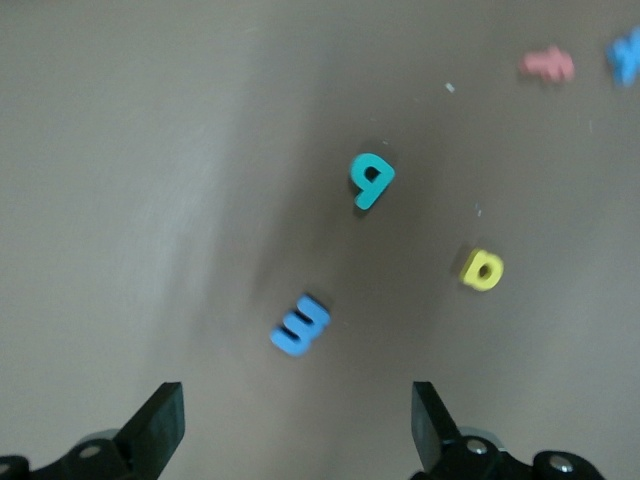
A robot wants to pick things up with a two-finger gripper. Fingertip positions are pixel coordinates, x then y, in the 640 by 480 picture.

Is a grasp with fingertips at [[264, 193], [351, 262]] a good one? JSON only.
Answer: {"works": false, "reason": "misses"}

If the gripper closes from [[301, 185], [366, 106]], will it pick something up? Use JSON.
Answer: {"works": false, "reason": "misses"}

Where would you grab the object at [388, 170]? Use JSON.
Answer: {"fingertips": [[341, 162], [391, 194]]}

